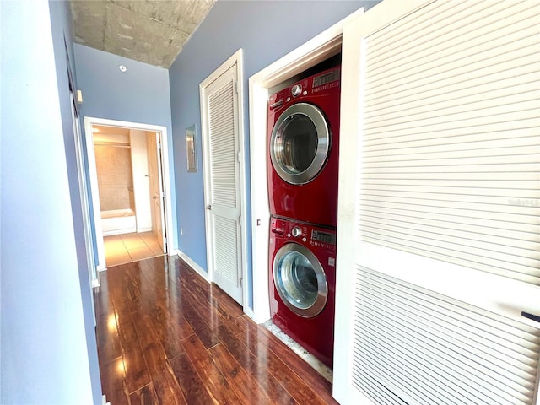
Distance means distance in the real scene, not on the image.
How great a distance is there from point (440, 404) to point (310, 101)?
1500 millimetres

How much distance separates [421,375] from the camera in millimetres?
844

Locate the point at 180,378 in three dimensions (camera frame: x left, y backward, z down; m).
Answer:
(0.57, -1.35, 1.11)

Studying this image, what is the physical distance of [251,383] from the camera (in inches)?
51.6

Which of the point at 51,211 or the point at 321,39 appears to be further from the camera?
the point at 321,39

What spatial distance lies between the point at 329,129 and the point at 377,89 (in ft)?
1.16

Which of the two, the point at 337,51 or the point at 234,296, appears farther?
the point at 234,296

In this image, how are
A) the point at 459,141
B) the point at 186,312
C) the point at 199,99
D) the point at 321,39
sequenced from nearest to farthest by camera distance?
the point at 459,141 → the point at 321,39 → the point at 186,312 → the point at 199,99

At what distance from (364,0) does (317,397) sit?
6.65 feet

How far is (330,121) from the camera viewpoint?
3.97ft

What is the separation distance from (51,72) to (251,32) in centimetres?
147

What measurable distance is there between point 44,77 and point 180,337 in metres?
1.81

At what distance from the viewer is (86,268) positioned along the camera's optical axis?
1105 millimetres

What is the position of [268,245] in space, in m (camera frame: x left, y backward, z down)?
(0.01, -1.76, 0.35)

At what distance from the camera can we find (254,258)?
1783 mm

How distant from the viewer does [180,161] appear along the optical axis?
3.11 meters

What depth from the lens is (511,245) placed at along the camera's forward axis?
2.04 feet

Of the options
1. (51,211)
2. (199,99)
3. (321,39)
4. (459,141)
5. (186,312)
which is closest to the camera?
(51,211)

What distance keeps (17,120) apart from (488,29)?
49.9 inches

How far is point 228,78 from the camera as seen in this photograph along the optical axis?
1932 millimetres

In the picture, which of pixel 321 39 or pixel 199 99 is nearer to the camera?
pixel 321 39

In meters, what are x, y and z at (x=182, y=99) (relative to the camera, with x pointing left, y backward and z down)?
(1.17, -2.86, -1.39)

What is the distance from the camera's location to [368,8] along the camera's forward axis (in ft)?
3.10
